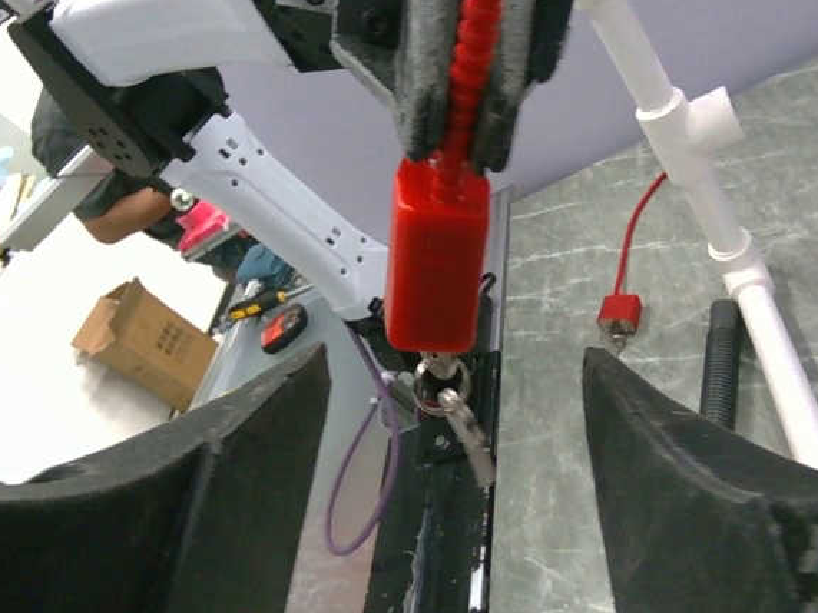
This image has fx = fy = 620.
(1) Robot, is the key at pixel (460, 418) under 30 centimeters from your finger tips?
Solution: no
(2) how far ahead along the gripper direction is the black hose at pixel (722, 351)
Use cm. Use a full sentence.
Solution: Only counting the approach direction, the black hose at pixel (722, 351) is forward of the fingertip plane by 17.6 centimeters.
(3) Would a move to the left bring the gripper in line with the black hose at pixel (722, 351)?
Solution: no
